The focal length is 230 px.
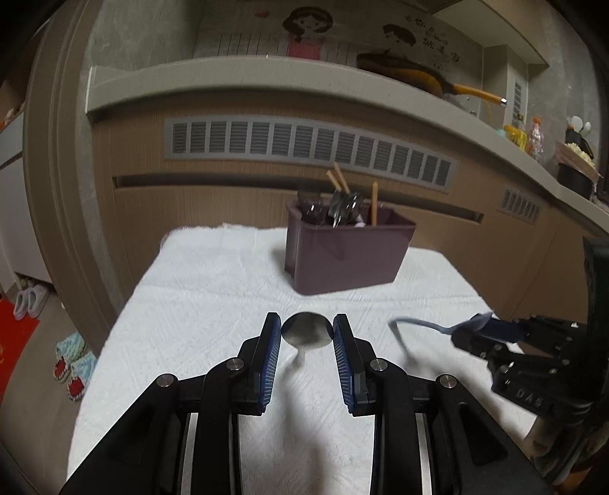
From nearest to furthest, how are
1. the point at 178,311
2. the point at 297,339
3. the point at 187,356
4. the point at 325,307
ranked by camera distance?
the point at 297,339 → the point at 187,356 → the point at 178,311 → the point at 325,307

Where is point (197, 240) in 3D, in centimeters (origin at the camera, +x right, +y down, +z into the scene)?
(-19.5, -3.2, 39.2)

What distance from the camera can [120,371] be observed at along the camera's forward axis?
0.17 meters

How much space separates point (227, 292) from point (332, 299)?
14.3 centimetres

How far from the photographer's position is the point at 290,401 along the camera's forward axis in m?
0.19

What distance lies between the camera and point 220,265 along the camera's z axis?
13.54 inches

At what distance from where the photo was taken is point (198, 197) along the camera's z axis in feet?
1.31

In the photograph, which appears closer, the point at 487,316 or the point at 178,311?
the point at 487,316

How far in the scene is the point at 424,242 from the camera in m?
0.50

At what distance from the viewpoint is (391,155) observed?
38.9 centimetres

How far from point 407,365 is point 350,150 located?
34.9 centimetres

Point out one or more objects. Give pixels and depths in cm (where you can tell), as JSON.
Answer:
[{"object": "purple utensil holder", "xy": [343, 252], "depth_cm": 29.6}, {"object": "blue spoon", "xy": [423, 323], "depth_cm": 28.6}, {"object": "yellow handle", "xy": [480, 94]}, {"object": "metal spoon", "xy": [308, 330], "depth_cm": 12.0}, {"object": "white cloth", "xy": [197, 289], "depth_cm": 29.1}]

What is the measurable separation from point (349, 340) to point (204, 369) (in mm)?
173

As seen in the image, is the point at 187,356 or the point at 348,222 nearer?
the point at 187,356

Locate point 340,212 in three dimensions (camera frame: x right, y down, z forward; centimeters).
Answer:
(5.3, -6.6, 33.8)

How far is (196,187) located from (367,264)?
1.081ft

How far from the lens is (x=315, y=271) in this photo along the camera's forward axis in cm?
29.8

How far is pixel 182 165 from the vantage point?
14.22 inches
